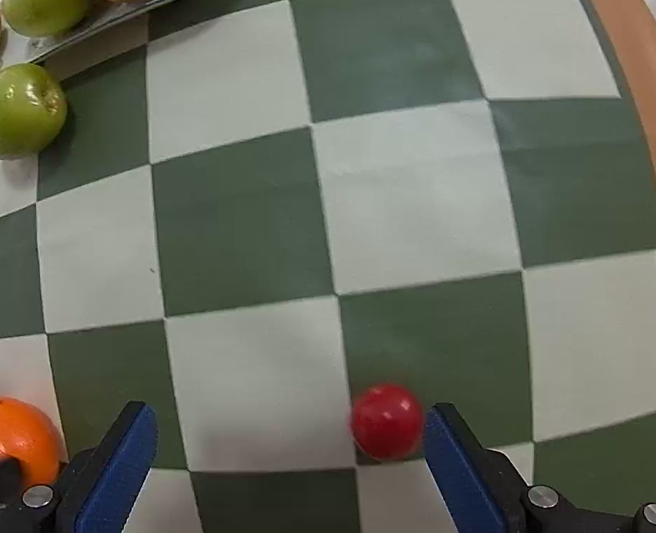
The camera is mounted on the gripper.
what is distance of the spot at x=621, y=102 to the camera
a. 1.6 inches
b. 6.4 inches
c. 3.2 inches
b

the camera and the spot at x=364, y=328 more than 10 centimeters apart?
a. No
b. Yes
b

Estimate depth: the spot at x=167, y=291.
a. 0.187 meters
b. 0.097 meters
a

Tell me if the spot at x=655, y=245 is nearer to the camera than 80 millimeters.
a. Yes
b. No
b

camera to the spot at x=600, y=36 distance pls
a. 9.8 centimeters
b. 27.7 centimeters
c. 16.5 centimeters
c

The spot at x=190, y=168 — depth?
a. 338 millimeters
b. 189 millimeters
b

